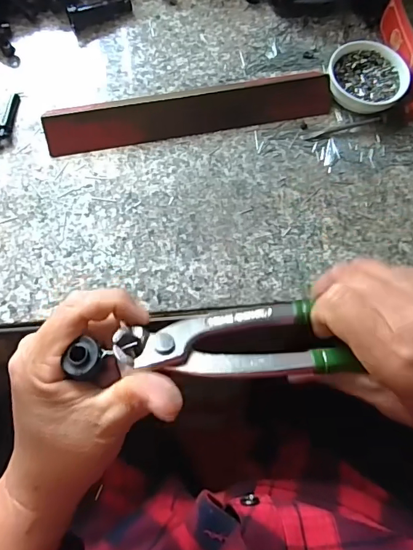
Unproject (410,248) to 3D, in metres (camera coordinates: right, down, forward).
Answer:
(0.169, -0.024, 0.373)

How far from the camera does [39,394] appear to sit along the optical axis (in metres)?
0.23

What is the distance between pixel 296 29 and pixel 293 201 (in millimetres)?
202

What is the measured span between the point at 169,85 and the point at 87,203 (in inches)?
5.67

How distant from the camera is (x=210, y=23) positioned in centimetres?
43.1

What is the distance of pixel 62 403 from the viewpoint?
227mm

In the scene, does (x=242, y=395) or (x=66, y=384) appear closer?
(x=66, y=384)

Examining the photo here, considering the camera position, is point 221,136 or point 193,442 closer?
point 221,136

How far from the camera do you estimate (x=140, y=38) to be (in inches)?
16.64

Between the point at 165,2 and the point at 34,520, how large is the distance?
0.46 meters

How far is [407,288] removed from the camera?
0.23m

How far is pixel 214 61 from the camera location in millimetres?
417

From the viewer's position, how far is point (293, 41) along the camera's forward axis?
429mm

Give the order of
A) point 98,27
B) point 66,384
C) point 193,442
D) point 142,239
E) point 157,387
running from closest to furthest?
point 157,387
point 66,384
point 142,239
point 98,27
point 193,442

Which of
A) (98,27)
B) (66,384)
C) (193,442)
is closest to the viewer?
(66,384)

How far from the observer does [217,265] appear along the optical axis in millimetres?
361

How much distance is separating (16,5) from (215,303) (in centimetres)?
36.0

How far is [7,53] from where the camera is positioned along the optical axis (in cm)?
40.2

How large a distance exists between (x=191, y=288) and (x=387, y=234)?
17.2 centimetres

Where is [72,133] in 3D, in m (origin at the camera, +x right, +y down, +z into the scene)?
(-0.119, -0.126, 0.375)

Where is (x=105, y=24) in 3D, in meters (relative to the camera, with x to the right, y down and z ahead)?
(-0.105, -0.260, 0.422)

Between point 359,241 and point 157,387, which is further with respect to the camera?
point 359,241

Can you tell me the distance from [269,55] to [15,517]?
0.42 meters
